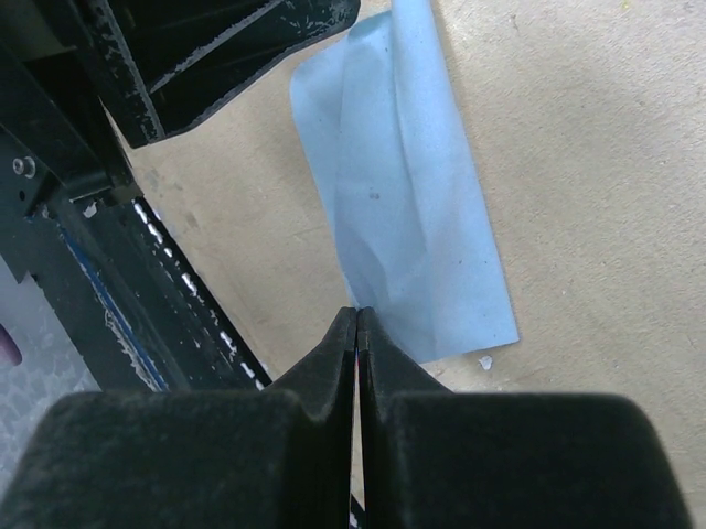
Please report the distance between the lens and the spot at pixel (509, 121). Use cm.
15.5 cm

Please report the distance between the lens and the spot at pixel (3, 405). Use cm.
33.5 cm

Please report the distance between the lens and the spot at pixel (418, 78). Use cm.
16.4 cm

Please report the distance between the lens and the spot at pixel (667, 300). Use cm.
14.2 cm

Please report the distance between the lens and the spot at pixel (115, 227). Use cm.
25.2 cm

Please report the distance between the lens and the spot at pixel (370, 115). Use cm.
17.6 cm

